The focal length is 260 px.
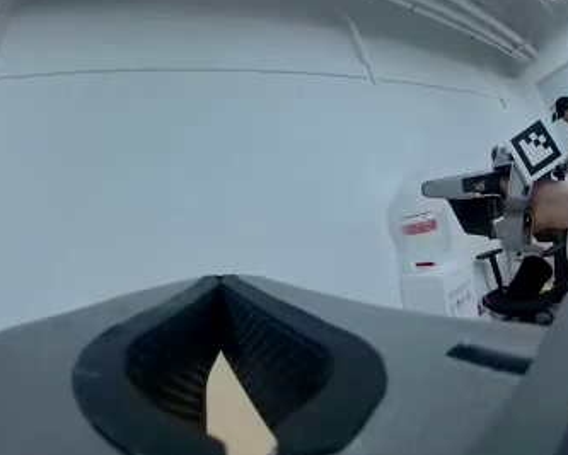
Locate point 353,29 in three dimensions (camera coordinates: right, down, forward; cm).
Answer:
(68.2, -156.8, 176.6)

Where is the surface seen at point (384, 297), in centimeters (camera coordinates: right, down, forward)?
(56.8, 40.4, 152.7)

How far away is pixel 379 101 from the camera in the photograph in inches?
68.38

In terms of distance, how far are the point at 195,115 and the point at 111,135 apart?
0.445 m

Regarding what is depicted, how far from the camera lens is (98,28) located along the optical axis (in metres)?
0.954

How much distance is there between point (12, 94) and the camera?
29.25 inches

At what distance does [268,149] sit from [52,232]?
1.139 meters

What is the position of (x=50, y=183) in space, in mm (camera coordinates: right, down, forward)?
(-1042, -137, 856)

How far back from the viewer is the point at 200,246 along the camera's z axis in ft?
3.721

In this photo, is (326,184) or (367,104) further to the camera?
(367,104)

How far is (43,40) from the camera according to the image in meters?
0.802

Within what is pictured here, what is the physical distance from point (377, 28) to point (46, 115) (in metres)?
2.727

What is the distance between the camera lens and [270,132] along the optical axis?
134.0 cm

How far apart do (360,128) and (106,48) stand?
1.670m

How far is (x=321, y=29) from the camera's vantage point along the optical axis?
5.413 feet

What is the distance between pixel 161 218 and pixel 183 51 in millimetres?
996

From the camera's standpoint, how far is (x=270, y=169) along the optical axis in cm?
131.4

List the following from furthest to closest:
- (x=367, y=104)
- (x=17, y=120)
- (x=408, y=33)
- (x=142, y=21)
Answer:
1. (x=408, y=33)
2. (x=367, y=104)
3. (x=142, y=21)
4. (x=17, y=120)

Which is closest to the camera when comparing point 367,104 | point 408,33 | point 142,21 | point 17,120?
point 17,120

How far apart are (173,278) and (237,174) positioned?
576 mm

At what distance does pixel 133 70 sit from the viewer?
104.5cm

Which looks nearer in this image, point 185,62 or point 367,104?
point 185,62

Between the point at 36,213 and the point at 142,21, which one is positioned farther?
the point at 142,21
